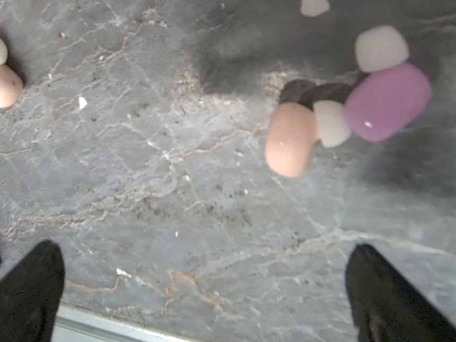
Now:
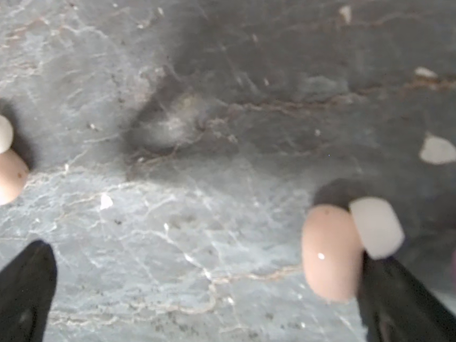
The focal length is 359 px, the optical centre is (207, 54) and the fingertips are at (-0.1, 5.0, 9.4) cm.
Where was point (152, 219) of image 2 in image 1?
[118, 112]
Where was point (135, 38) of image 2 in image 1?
out of view
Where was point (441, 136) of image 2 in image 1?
out of view
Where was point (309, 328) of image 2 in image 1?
[251, 193]
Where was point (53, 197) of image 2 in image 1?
[44, 106]
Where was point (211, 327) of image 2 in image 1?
[177, 207]
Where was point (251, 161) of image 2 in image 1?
[180, 42]
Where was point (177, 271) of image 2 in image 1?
[144, 157]
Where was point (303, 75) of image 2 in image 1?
out of view
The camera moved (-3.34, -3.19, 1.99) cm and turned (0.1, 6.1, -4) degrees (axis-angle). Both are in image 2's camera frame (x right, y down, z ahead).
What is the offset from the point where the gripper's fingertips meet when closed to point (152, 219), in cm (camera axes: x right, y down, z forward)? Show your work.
Same point in image 1: (118, 112)
Lens distortion: small
Corrected for the turn = (118, 112) rotated by (-0.1, -6.1, 4) degrees = (72, 107)
Parallax in y = 107 − 219 = -112 px
Pixels from centre = 107 − 54 = 53 px
Depth = (focal length × move down − pixels from centre × move ahead) / parallax = (359 × (-3.19) − 53 × 1.99) / (-112) = (-1145.21 − 105.47) / (-112) = -1250.68 / (-112) = 11.2 cm
Right of the camera ≈ -1.7 cm
Down from the camera ≈ 4.8 cm
From the fingertips = (right, down, depth) − fingertips = (-1.7, 4.8, 11.2) − (-0.1, 5.0, 9.4) = (-1.6, -0.2, 1.8) cm
If I closed now, would that point be between the fingertips? no
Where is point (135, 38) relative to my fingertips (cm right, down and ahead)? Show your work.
Same point in image 1: out of view, so can't triangulate
Estimated depth ≈ 9.5 cm
Right of the camera = (x − centre x) × depth / focal length = (135 − 207) × 9.5 / 359 = -1.9 cm
Down from the camera = (y − centre y) × depth / focal length = (38 − 54) × 9.5 / 359 = -0.4 cm
From the fingertips = (right, down, depth) − fingertips = (-1.9, -0.4, 9.5) − (-0.1, 5.0, 9.4) = (-1.8, -5.4, 0.1) cm
If I closed now, would that point be between the fingertips? no
